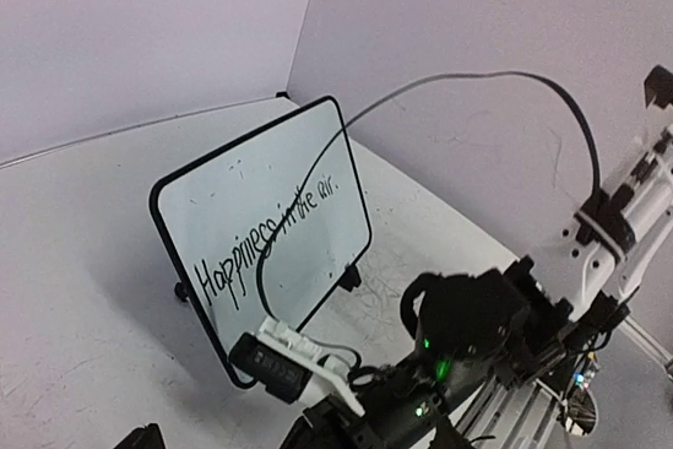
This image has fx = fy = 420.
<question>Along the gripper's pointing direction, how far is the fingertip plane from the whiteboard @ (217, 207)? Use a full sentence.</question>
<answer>The remaining forward travel before the fingers are even with the whiteboard @ (217, 207) is 0.264 m.</answer>
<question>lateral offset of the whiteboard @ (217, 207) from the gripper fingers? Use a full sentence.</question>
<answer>The sideways correction needed to align the end effector with the whiteboard @ (217, 207) is 0.070 m left.</answer>
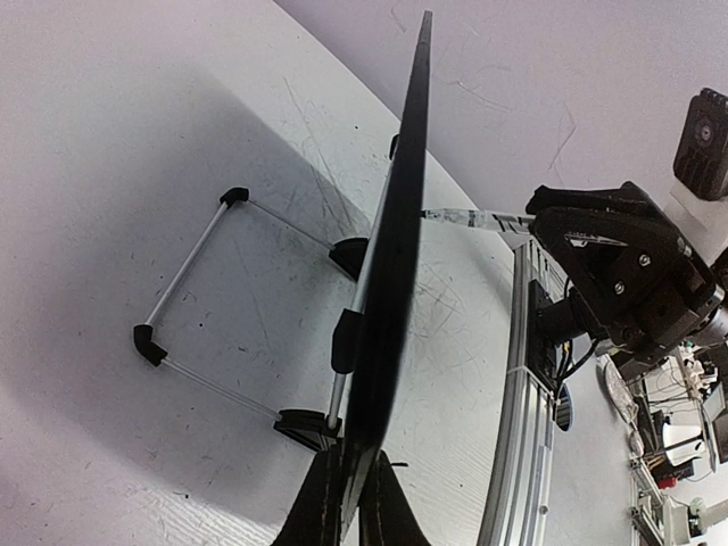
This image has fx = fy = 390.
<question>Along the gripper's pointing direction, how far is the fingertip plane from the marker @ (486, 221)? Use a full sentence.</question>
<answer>The remaining forward travel before the fingers are even with the marker @ (486, 221) is 0.116 m.</answer>
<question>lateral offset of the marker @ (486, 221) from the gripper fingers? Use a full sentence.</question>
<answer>The sideways correction needed to align the end effector with the marker @ (486, 221) is 0.066 m right.</answer>
